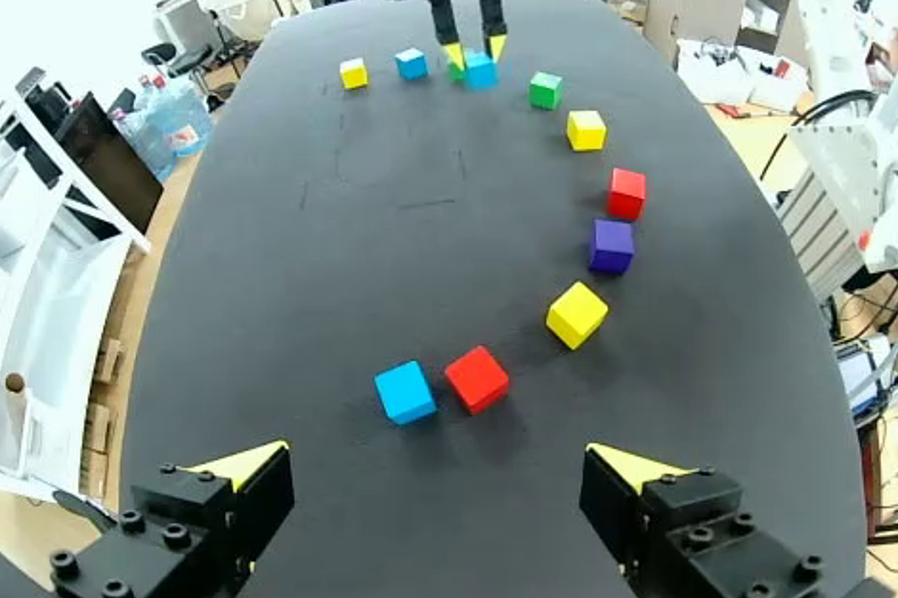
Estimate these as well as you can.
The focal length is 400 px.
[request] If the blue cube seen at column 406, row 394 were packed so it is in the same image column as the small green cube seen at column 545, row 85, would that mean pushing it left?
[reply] No
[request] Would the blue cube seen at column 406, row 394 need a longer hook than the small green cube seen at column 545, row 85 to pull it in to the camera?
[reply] No
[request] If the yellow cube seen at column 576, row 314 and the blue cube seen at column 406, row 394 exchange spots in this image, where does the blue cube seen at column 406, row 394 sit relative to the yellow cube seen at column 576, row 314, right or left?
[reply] Right
